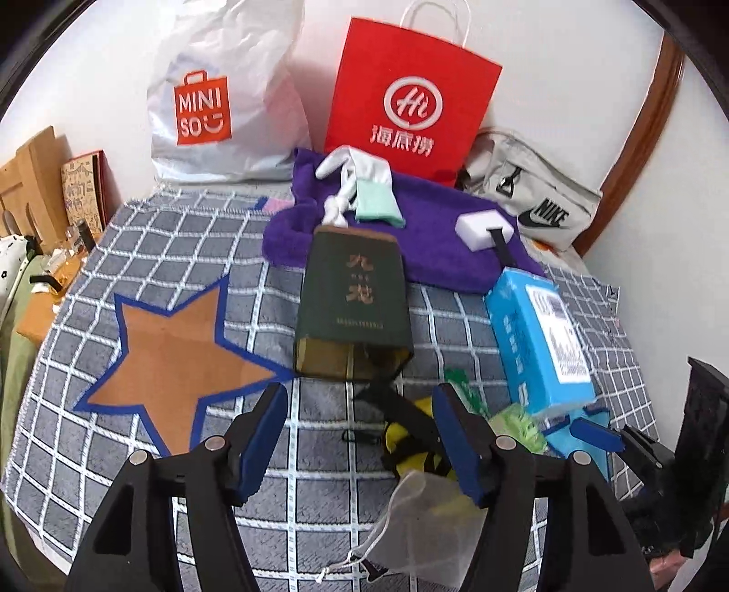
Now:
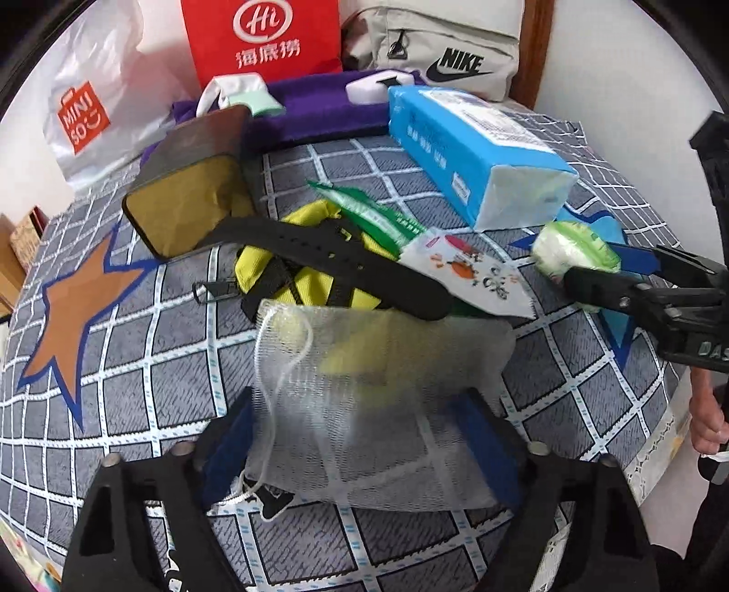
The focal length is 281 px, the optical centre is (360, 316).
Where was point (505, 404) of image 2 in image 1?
hidden
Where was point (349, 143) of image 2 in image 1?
[454, 300]
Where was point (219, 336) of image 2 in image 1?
[358, 470]
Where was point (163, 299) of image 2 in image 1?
[301, 418]
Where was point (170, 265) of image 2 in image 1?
[303, 382]
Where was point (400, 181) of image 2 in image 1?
[484, 363]
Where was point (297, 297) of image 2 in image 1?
[422, 465]
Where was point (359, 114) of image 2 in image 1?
[471, 279]
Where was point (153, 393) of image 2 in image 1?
[297, 499]
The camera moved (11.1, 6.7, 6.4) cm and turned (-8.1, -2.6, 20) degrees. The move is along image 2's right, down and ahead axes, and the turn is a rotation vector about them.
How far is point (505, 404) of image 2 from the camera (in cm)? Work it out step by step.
Same point in image 1: hidden, so can't triangulate
Estimated depth ~ 11.4 cm
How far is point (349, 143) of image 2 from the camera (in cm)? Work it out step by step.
Same point in image 1: (454, 300)
Lens distortion: too large to triangulate
Estimated depth ~ 22.8 cm
